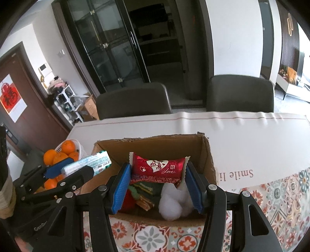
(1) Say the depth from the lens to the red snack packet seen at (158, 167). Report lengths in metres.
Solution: 0.111 metres.
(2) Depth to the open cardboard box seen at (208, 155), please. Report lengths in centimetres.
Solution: 17.8 centimetres.
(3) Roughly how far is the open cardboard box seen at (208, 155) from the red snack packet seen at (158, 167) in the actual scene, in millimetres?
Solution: 106 millimetres.
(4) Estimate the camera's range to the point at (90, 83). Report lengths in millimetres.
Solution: 1327 millimetres.
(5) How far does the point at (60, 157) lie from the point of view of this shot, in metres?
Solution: 0.311 metres.
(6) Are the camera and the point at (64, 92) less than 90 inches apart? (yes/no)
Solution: Yes.
